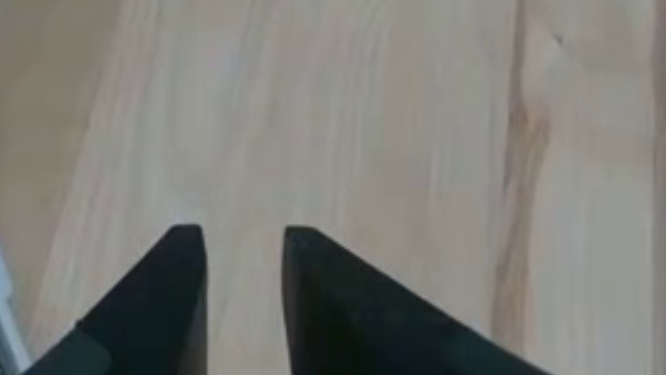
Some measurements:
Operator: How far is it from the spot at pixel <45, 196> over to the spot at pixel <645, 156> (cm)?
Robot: About 19.8 cm
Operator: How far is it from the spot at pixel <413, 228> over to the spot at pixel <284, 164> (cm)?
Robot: About 4.6 cm
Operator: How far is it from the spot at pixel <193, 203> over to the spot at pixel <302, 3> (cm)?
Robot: About 8.5 cm
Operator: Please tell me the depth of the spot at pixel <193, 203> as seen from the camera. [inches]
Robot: About 10.3 in
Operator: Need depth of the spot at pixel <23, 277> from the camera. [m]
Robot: About 0.245 m
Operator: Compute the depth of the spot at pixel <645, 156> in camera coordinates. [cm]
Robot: About 28.7 cm
